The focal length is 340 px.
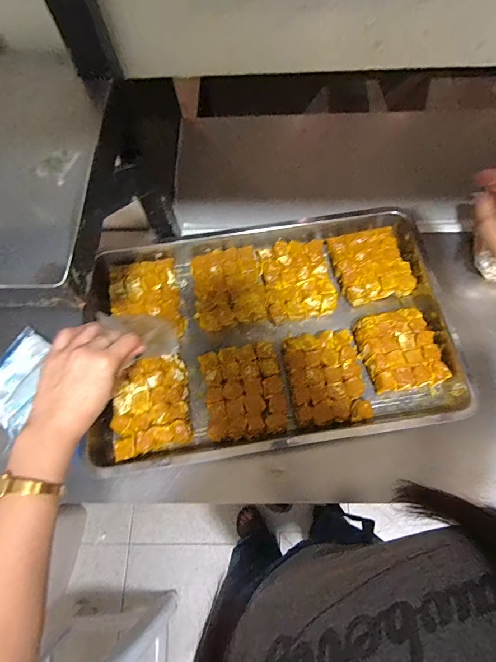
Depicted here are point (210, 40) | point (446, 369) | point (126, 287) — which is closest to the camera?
point (210, 40)

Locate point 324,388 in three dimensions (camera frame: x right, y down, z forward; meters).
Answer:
(0.119, 0.090, 0.517)

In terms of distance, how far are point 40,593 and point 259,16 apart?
1.953ft

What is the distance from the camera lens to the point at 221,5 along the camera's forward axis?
1.314 feet

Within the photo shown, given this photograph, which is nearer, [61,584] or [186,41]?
[186,41]

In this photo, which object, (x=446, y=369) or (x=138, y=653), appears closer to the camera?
(x=446, y=369)

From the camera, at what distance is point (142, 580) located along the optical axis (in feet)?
3.59

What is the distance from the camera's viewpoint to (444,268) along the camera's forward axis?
2.128 ft

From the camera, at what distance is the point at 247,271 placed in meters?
0.60

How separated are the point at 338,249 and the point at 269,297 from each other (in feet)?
0.50

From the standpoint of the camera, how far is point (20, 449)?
30.1 centimetres

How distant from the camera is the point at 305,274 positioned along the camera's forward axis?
0.59 m

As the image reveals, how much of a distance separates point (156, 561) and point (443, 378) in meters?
1.11

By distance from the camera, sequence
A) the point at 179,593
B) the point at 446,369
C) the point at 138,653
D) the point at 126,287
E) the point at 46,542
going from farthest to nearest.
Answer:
1. the point at 179,593
2. the point at 138,653
3. the point at 126,287
4. the point at 446,369
5. the point at 46,542

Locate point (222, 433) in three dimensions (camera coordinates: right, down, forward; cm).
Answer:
(-3.8, 15.4, 50.2)

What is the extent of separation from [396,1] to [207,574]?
54.31 inches

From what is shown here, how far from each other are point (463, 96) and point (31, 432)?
3.163 feet

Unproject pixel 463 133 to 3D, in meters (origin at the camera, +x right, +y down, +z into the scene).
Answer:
(0.482, -0.437, 0.775)

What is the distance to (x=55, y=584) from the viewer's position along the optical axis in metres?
1.06

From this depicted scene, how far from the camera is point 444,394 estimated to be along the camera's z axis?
51.9cm

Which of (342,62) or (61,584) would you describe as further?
(61,584)

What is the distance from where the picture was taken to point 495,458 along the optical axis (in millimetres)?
492

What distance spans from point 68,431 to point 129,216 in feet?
1.53
